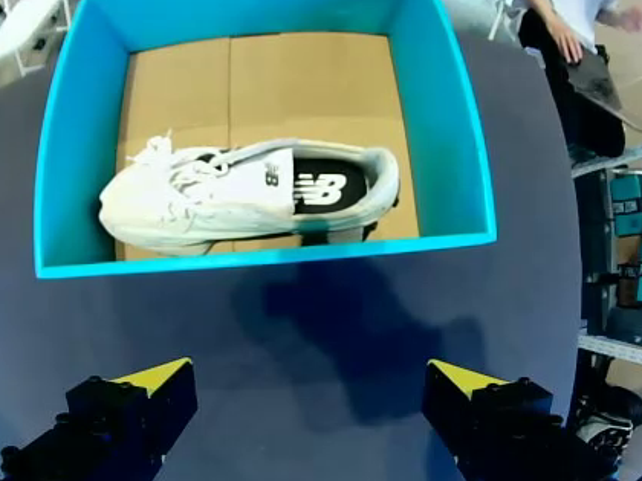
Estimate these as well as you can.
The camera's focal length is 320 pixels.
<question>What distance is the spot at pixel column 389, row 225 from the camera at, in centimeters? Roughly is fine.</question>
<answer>36 cm.</answer>
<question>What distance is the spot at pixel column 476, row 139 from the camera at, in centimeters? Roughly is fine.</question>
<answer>23 cm.</answer>
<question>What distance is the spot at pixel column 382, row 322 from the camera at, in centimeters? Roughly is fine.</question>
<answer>36 cm.</answer>
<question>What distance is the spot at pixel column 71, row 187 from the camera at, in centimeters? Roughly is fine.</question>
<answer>23 cm.</answer>
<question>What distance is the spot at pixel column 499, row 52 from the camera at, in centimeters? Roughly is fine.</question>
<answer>41 cm.</answer>
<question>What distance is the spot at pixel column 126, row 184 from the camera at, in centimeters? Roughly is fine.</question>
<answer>26 cm.</answer>
